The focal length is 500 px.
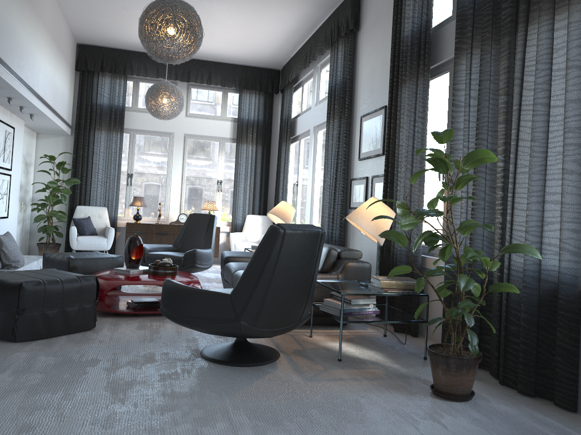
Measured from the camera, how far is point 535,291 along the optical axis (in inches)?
101

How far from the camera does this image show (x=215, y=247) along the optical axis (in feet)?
25.6

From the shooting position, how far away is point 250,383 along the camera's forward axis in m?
2.55

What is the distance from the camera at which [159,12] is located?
12.4ft

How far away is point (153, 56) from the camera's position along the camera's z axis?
4.02 metres

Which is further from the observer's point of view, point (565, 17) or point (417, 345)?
point (417, 345)

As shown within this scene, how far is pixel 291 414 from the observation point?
2174mm

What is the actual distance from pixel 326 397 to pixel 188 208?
6150 mm

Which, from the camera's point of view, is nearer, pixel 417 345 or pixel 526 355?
pixel 526 355

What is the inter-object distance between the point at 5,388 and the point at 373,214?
2.29 meters

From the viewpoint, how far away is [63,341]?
10.3ft

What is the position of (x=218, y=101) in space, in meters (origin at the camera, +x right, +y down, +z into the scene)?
(-1.20, -1.60, 8.37)

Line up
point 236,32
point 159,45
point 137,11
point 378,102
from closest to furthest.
point 159,45
point 378,102
point 137,11
point 236,32

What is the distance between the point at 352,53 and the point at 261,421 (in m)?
4.29

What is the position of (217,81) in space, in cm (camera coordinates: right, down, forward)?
(-118, -188, 816)

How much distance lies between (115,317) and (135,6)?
13.2 feet

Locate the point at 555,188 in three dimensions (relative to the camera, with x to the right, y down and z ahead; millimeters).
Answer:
(1355, -43, 2568)

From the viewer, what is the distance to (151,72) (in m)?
7.90

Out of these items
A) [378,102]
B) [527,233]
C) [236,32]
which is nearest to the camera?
[527,233]

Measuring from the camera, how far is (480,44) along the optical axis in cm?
321

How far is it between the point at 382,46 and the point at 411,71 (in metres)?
0.97

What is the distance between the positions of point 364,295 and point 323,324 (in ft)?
3.31
